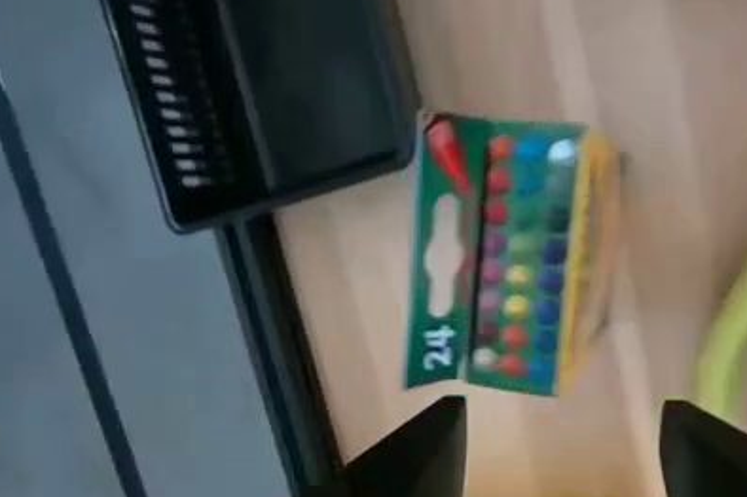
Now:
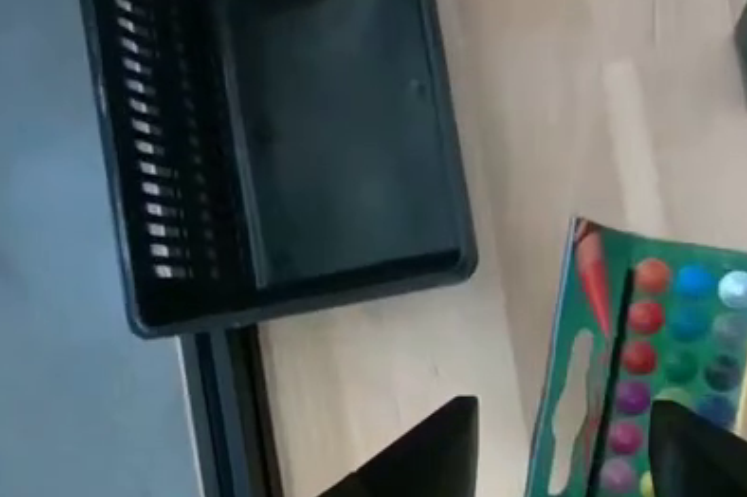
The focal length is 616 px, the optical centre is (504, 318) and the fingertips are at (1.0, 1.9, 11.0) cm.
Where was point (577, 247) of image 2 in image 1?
[427, 134]
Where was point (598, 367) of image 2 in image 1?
[467, 222]
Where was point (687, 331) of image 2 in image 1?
[527, 189]
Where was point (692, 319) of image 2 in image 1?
[530, 180]
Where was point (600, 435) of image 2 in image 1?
[476, 275]
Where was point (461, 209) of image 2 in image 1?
[399, 112]
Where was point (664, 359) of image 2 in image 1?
[513, 212]
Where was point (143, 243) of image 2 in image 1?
[168, 160]
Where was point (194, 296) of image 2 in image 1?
[214, 199]
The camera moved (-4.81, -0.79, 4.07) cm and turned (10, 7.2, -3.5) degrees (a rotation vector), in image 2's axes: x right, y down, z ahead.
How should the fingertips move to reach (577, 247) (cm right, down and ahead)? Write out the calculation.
In image 1: (427, 134)
Lens distortion: small
With the camera's turn undone = (427, 134) rotated by (-10, -7.2, 3.5) degrees = (359, 237)
Disparity in x = 359 - 577 = -218 px
Pixels from centre = 359 - 504 = -145 px
Depth = (focal length * move right - pixels from centre * move ahead) / disparity = (616 * (-4.81) - (-145) * 4.07) / (-218) = (-2962.96 - (-590.15)) / (-218) = -2372.81 / (-218) = 10.9 cm
Right of the camera = (x - centre x) * depth / focal length = (577 - 504) * 10.9 / 616 = 1.3 cm
Down from the camera = (y - centre y) * depth / focal length = (247 - 318) * 10.9 / 616 = -1.3 cm
Offset = (right, down, depth) - fingertips = (1.3, -1.3, 10.9) - (1.0, 1.9, 11.0) = (0.3, -3.2, -0.1) cm
If I closed now, would that point be between the fingertips? no
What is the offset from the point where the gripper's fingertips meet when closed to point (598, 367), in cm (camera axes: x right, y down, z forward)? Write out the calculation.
In image 1: (467, 222)
Lens distortion: small
With the camera's turn undone = (467, 222) rotated by (-10, -7.2, 3.5) degrees = (392, 325)
Disparity in x = 392 - 598 = -206 px
Pixels from centre = 392 - 504 = -112 px
Depth = (focal length * move right - pixels from centre * move ahead) / disparity = (616 * (-4.81) - (-112) * 4.07) / (-206) = (-2962.96 - (-455.84)) / (-206) = -2507.12 / (-206) = 12.2 cm
Right of the camera = (x - centre x) * depth / focal length = (598 - 504) * 12.2 / 616 = 1.9 cm
Down from the camera = (y - centre y) * depth / focal length = (367 - 318) * 12.2 / 616 = 1.0 cm
Offset = (right, down, depth) - fingertips = (1.9, 1.0, 12.2) - (1.0, 1.9, 11.0) = (0.9, -0.9, 1.2) cm
If I closed now, would that point be between the fingertips? maybe
